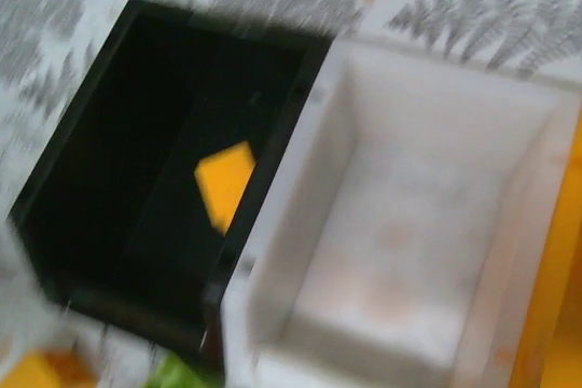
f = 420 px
- For this image, determine the depth of the black bin @ (122, 199).
- 26.1cm
- In the real world, how long is the black bin @ (122, 199)?
- 17.5cm
- please estimate depth for the white bin @ (407, 275)
- 25.1cm
- How far does the yellow lego @ (224, 183) sit from the black bin @ (122, 199)?
- 7.1cm
